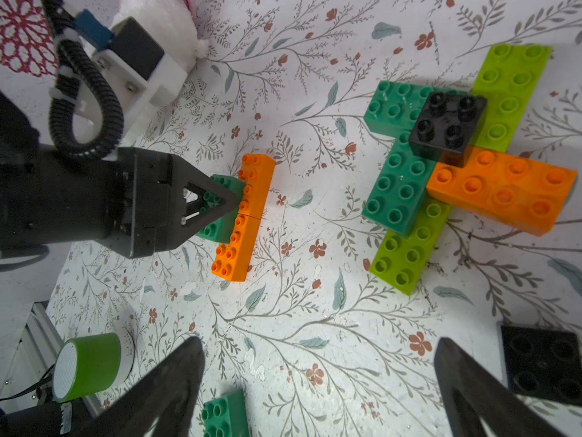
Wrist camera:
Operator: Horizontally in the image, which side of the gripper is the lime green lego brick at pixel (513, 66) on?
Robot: right
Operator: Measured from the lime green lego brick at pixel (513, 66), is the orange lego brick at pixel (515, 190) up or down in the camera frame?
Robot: down
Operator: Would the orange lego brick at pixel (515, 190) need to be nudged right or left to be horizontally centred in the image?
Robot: left
